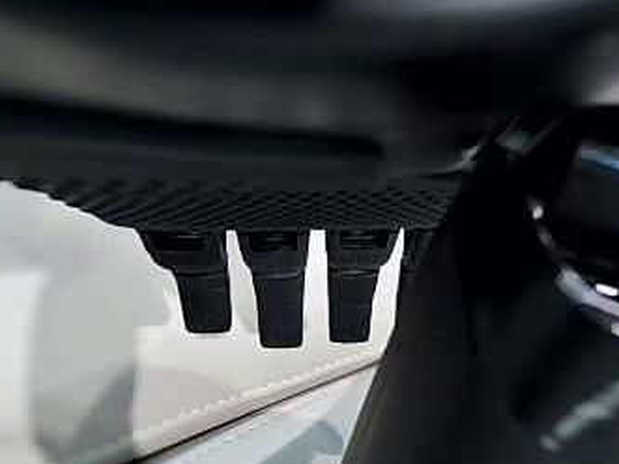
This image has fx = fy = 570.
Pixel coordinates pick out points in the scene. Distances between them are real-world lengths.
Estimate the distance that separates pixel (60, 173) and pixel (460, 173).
~52 mm.
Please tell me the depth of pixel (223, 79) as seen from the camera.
~62 mm.
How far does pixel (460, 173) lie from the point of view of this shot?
~78 mm.
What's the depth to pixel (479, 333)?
~70 mm.
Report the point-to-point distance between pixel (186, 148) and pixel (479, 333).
~43 mm.
